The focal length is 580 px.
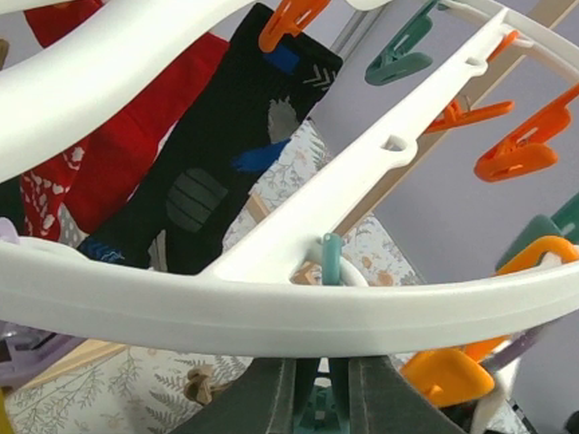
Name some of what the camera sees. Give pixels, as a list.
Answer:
- teal clip (323, 421)
- ring (165, 310)

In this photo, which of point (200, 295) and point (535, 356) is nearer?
point (200, 295)

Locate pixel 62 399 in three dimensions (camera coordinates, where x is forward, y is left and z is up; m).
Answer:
(0.552, 0.215, -0.174)

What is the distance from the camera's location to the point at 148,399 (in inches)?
23.40

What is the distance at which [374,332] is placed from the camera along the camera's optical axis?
0.11m

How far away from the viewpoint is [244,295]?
0.332ft

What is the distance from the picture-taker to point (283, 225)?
0.15 meters

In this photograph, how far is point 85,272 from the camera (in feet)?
0.32

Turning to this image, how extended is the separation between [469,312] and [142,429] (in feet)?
1.74

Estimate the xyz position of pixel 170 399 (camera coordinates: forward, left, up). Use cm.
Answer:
(60.5, 12.4, -19.3)

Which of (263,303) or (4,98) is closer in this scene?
(263,303)

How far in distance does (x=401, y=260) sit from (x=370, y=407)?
34.30 inches

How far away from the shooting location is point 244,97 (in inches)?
17.09

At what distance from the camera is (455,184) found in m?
0.92

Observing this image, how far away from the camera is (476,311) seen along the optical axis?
0.12 meters

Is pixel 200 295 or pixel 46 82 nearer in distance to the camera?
pixel 200 295

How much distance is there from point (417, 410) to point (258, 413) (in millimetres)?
24

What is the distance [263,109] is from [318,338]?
347mm
